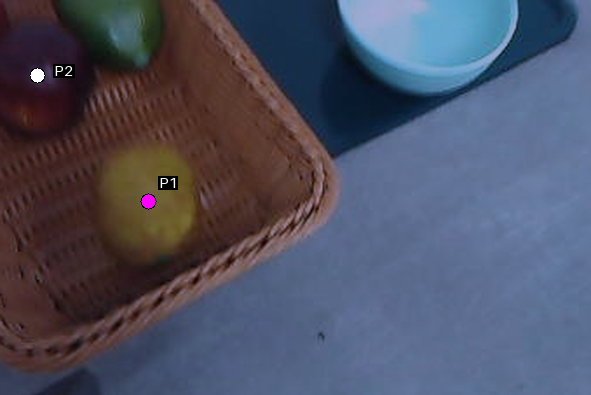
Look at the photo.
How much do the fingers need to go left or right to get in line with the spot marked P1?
Roughly 132 mm to the left for the spot marked P1.
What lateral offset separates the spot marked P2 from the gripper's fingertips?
Roughly 197 mm to the left for the spot marked P2.
